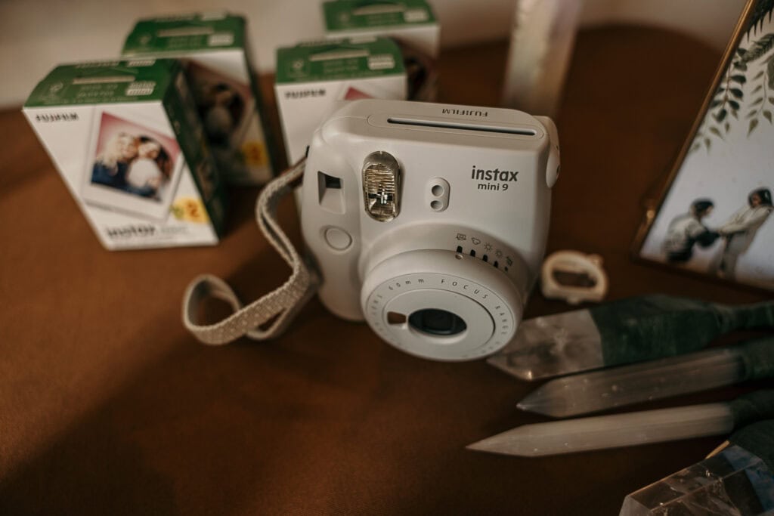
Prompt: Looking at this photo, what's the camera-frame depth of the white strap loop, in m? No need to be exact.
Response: 0.34

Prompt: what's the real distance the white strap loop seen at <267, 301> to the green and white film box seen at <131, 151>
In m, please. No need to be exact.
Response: 0.11

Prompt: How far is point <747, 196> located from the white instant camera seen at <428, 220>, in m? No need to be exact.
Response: 0.16

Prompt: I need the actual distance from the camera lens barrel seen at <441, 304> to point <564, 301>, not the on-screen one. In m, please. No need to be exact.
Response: 0.09

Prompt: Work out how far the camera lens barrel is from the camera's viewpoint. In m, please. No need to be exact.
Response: 0.31

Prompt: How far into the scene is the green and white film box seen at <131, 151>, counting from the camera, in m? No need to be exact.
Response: 0.36

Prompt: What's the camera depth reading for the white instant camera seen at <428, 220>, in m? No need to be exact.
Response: 0.31

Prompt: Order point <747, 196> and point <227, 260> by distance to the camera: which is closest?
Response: point <747, 196>

